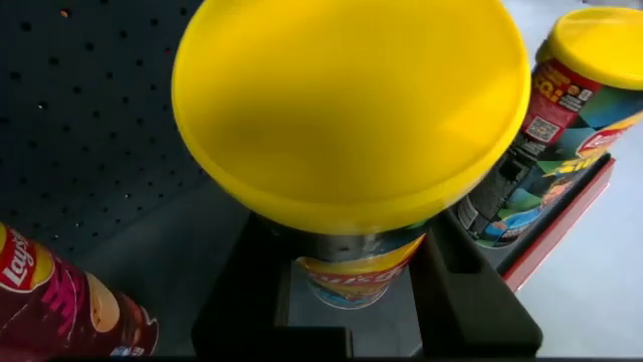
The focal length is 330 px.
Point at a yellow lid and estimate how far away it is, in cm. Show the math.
Location: (351, 101)
Edges: (175, 117), (523, 117)
Size in pixels = 523 - 175 = 348 px
True size ~ 6.4 cm
Distance = focal length * true size / size in pixels = 330 * 6.4 / 348 = 6.1 cm
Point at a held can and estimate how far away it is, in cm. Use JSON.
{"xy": [577, 91], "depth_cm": 19.3}
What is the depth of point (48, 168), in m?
0.287
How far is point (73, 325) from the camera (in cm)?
20.8
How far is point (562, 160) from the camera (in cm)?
22.9
